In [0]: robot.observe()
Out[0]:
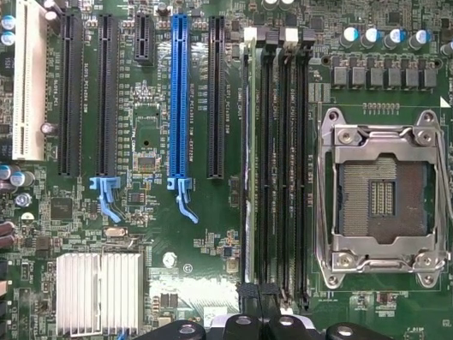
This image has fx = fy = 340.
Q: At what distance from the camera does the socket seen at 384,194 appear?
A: 0.191 metres.
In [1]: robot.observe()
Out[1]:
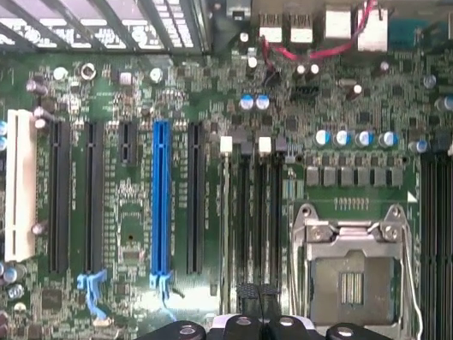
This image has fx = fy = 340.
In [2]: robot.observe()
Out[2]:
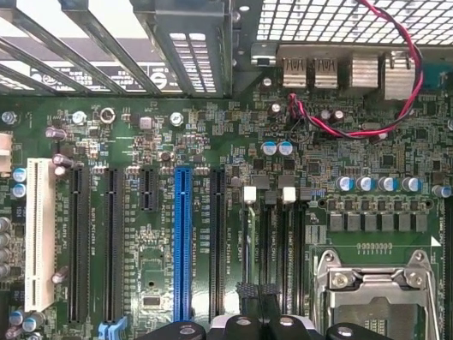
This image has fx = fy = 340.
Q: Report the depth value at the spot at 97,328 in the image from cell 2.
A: 0.207 metres.
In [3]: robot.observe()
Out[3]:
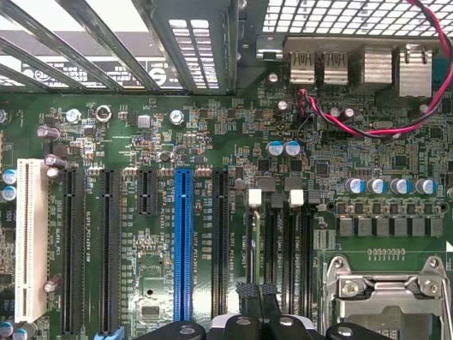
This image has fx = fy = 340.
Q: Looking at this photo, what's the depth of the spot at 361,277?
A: 0.188 metres.
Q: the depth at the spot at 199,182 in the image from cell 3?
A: 0.195 metres.
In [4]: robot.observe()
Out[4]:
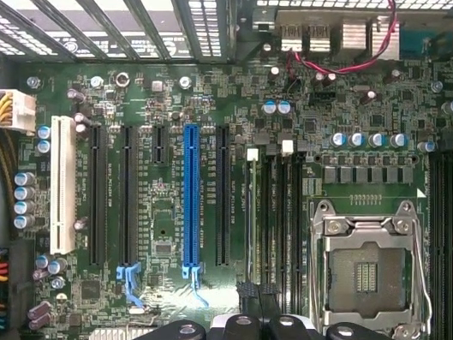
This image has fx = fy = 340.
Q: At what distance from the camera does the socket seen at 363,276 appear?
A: 0.223 metres.
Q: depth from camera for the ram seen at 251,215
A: 0.225 metres.
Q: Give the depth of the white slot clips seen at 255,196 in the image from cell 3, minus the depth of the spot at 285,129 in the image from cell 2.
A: -0.030 metres.
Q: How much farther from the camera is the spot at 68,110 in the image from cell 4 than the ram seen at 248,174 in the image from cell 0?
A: 0.043 metres.
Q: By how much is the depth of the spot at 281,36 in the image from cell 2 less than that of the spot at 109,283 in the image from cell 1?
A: 0.047 metres.
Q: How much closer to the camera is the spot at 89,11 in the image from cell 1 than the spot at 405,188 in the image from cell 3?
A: 0.025 metres.
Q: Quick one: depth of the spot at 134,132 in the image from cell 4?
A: 0.222 metres.
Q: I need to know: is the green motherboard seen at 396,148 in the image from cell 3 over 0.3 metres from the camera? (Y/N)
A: N.
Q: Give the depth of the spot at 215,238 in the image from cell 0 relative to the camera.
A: 0.195 metres.
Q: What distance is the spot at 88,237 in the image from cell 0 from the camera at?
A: 0.196 metres.
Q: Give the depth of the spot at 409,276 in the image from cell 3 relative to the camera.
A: 0.188 metres.
